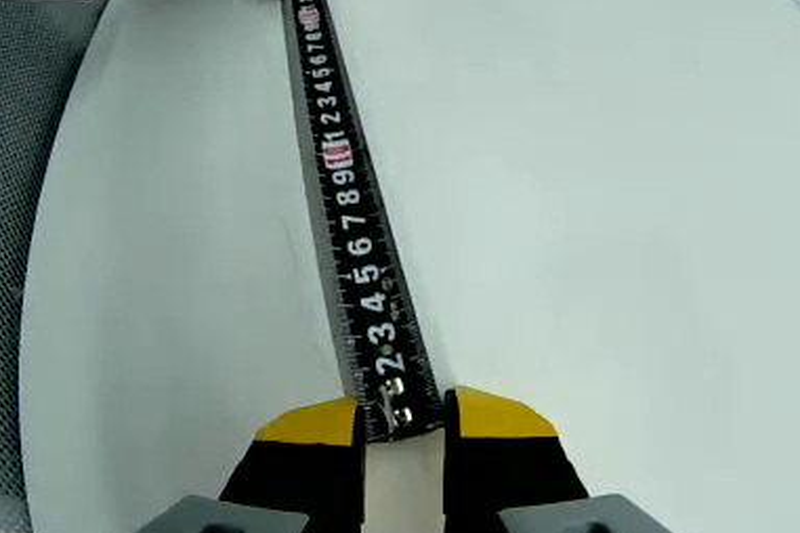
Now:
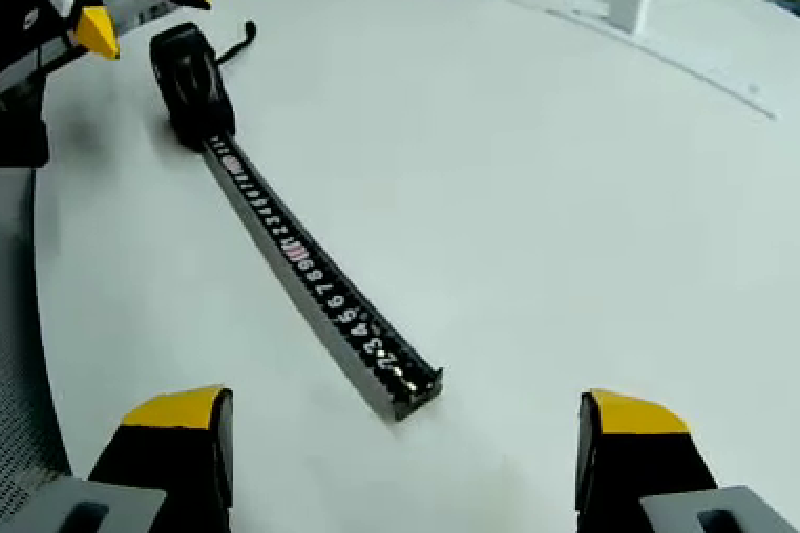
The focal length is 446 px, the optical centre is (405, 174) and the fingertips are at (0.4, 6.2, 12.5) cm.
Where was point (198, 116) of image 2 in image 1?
out of view
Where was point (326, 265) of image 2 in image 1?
[368, 186]
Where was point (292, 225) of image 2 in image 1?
[349, 115]
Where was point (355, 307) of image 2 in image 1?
[381, 265]
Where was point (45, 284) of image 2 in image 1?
[68, 123]
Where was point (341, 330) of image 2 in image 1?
[347, 294]
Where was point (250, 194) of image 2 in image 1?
[315, 59]
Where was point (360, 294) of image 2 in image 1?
[393, 249]
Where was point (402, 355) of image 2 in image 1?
[408, 362]
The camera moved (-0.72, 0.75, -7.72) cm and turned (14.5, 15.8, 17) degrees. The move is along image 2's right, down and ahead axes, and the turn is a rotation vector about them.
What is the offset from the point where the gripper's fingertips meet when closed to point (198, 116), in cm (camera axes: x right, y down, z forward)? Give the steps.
Same point in image 1: out of view, so can't triangulate
Depth by eye: about 30.4 cm
Right of the camera: about -15.4 cm
Down from the camera: about -4.3 cm
Offset = (right, down, depth) - fingertips = (-15.4, -4.3, 30.4) - (0.4, 6.2, 12.5) = (-15.8, -10.5, 17.9) cm
Would the fingertips close on that exact spot? no
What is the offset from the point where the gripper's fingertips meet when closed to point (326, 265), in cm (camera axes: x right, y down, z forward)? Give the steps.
Same point in image 1: (368, 186)
Lens distortion: small
Corrected for the turn = (368, 186) rotated by (-14.5, -15.8, -17) degrees = (258, 337)
Disparity in y = 337 - 265 = 72 px
Pixels from centre = 337 - 174 = 163 px
Depth = (focal length * move down - pixels from centre * move ahead) / disparity = (446 * 0.75 - 163 * (-7.72)) / 72 = (334.5 - (-1258.36)) / 72 = 1592.86 / 72 = 22.1 cm
Right of the camera = (x - centre x) * depth / focal length = (326 - 405) * 22.1 / 446 = -3.9 cm
Down from the camera = (y - centre y) * depth / focal length = (265 - 174) * 22.1 / 446 = 4.5 cm
Offset = (right, down, depth) - fingertips = (-3.9, 4.5, 22.1) - (0.4, 6.2, 12.5) = (-4.3, -1.7, 9.6) cm
Would the fingertips close on that exact spot? no
